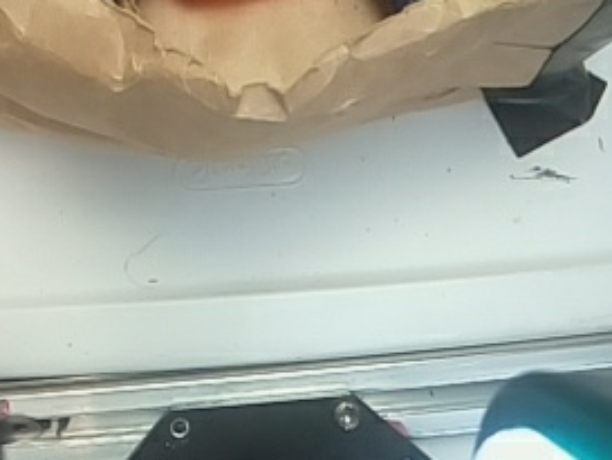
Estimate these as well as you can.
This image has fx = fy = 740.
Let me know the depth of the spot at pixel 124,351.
0.276 m.
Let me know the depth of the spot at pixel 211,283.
0.281 m.
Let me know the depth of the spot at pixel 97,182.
0.274 m.
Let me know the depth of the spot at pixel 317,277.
0.287 m.
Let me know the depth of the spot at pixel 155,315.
0.278 m.
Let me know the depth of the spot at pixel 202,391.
0.281 m.
